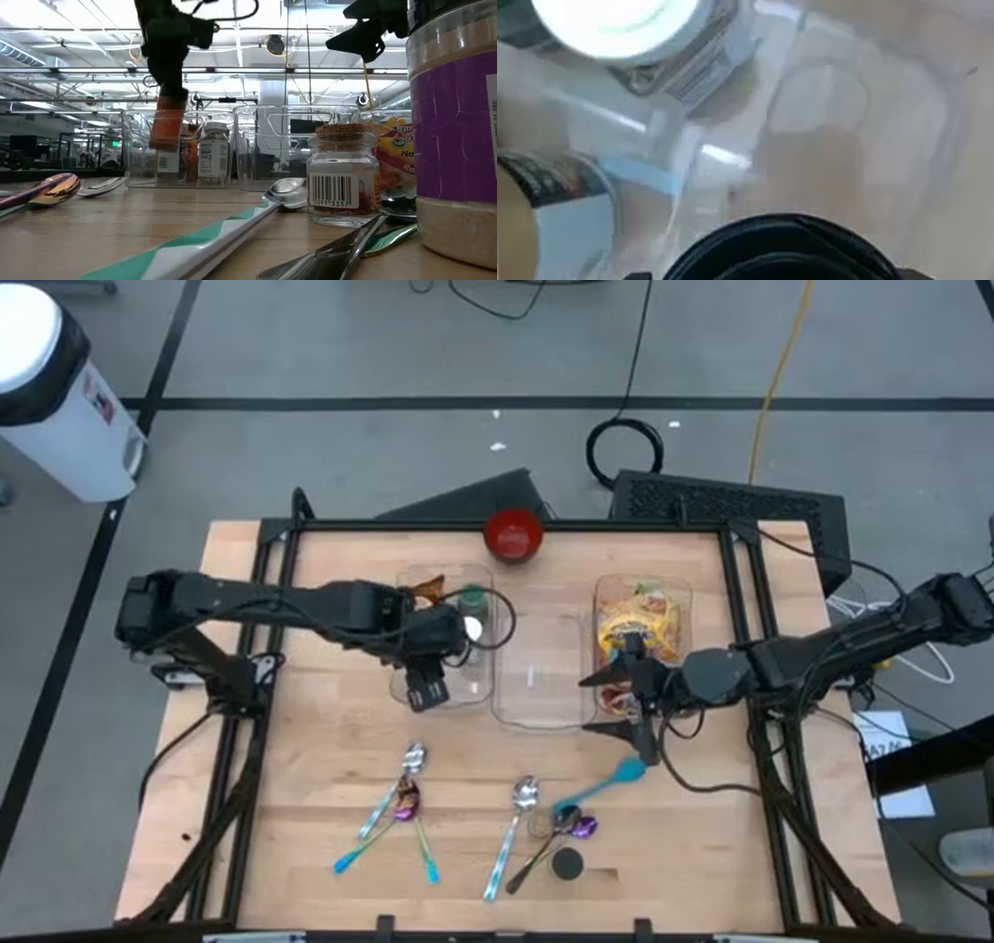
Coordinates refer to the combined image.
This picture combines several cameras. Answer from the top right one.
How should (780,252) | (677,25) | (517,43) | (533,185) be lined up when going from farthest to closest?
(517,43)
(533,185)
(677,25)
(780,252)

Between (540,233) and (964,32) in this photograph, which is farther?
(964,32)

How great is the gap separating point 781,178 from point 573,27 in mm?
127

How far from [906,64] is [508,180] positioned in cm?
16.4

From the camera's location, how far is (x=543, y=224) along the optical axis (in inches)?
6.26

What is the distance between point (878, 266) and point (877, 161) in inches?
6.27

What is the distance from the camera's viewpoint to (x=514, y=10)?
18.9 centimetres

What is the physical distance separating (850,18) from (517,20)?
131 millimetres

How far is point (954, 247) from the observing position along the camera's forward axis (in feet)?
0.782

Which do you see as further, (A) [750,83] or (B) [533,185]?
(A) [750,83]

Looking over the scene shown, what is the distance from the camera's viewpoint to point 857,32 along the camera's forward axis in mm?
244

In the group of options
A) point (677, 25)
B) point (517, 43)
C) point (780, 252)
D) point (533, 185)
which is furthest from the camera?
point (517, 43)

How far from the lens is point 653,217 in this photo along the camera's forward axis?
0.246 metres

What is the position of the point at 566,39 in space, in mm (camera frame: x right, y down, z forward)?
(-43, -24, 138)

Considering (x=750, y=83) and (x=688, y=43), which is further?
(x=750, y=83)

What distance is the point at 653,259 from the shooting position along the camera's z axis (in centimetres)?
24.6

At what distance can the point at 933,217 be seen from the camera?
0.239 metres

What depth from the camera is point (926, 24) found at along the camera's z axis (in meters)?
0.242

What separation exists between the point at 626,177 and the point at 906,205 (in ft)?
0.393

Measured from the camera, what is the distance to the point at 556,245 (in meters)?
0.164

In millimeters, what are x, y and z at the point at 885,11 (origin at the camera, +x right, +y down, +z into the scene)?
(57, -52, 243)

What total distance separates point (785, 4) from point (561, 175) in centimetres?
11.7

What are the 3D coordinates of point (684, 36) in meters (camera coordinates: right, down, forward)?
(-0.015, -0.025, 0.141)
